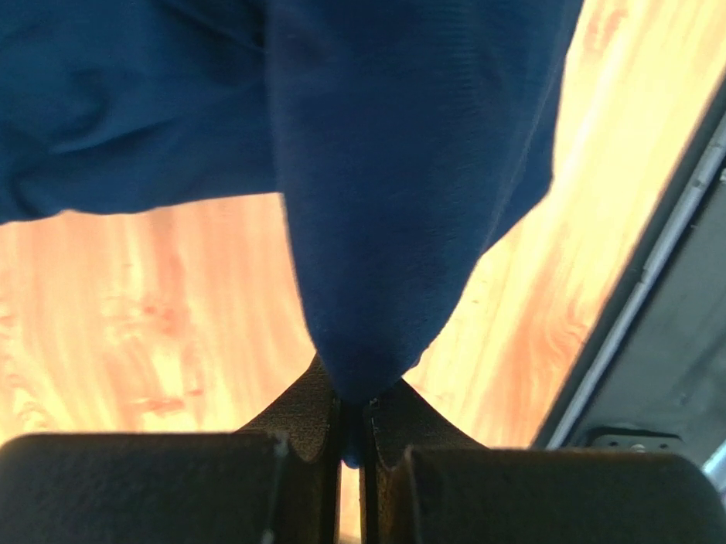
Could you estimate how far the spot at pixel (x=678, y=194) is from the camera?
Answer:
about 10.6 in
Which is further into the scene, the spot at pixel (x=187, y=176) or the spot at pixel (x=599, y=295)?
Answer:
the spot at pixel (x=599, y=295)
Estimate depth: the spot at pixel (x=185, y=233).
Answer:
about 10.8 in
